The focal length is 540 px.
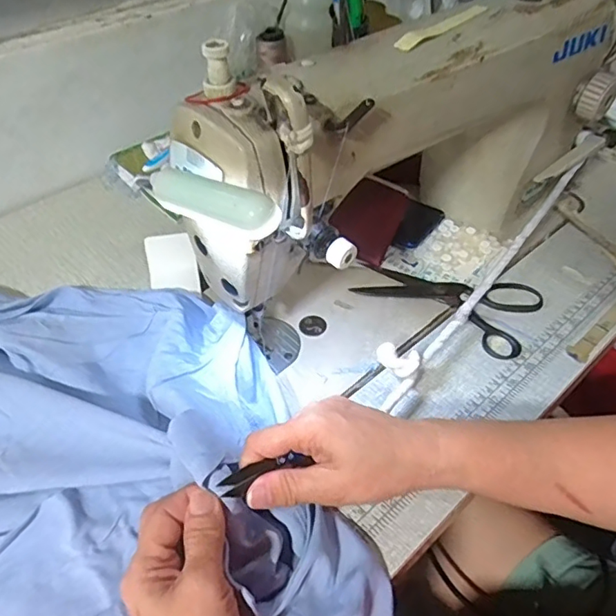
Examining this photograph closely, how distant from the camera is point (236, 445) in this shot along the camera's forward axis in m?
0.347

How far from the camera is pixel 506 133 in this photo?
501 millimetres

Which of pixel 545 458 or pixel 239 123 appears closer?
pixel 239 123

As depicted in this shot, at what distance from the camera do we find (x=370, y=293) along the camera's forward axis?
51.2cm

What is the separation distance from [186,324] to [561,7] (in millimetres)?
418

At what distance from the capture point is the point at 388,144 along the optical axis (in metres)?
0.361

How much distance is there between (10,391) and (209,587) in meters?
0.243

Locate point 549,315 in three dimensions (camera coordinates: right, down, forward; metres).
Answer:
(0.223, 0.007, 0.495)

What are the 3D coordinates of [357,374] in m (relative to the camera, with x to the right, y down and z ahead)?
(0.041, 0.056, 0.448)

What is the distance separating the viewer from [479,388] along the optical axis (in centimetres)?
43.9

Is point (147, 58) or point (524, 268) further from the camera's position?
point (147, 58)

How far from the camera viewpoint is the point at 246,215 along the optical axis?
269mm

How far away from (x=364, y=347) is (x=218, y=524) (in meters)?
0.215

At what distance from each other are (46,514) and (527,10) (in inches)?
20.49

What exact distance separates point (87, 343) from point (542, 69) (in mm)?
458

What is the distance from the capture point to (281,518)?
0.345 metres

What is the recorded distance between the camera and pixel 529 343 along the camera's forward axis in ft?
1.548

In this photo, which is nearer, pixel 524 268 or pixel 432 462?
pixel 432 462

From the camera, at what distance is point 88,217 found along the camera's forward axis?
1.946 ft

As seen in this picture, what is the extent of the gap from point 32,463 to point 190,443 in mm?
124

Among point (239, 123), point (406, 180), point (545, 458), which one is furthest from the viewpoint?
point (406, 180)

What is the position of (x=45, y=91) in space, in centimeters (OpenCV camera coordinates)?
(-27.3, -22.5, 55.6)

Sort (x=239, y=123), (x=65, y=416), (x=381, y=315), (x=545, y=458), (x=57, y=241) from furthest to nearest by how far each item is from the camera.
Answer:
(x=57, y=241), (x=381, y=315), (x=65, y=416), (x=545, y=458), (x=239, y=123)
